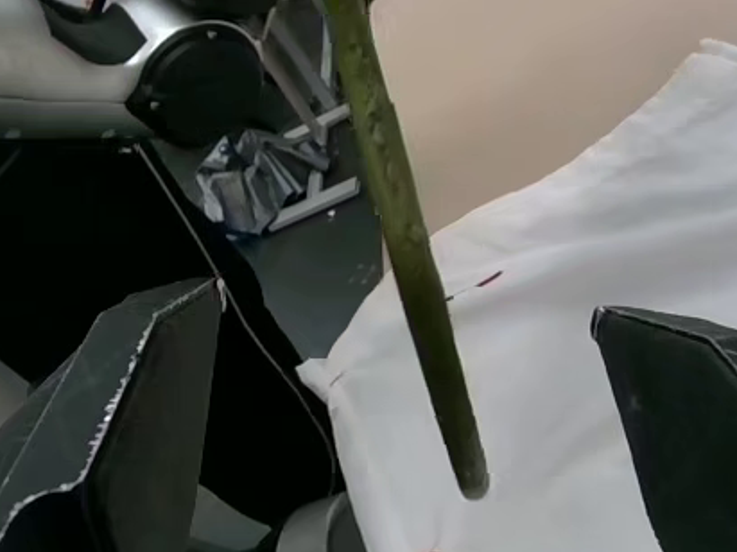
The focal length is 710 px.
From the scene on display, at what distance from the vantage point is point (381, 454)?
283 millimetres

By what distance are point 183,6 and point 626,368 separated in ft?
1.000

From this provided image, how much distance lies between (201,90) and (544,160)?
18.1 cm

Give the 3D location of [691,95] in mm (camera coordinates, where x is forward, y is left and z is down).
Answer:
(346, -158, -88)

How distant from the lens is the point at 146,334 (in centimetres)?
7.3

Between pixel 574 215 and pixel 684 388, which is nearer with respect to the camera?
pixel 684 388

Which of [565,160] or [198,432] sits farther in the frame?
[565,160]

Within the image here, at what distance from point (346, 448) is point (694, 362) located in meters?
0.227

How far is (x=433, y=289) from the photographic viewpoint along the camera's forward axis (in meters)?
0.088

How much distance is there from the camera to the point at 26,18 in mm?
300

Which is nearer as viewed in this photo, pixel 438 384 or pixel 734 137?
pixel 438 384

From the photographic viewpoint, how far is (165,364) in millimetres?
75

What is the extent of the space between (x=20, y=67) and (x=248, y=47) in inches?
4.16

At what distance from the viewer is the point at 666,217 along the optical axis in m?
0.303

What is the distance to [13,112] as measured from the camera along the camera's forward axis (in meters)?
0.306

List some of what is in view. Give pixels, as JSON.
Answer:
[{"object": "wire", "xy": [386, 199]}]

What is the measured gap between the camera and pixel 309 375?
0.324 m

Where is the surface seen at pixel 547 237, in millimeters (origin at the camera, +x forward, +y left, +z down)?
(329, -83, -18)
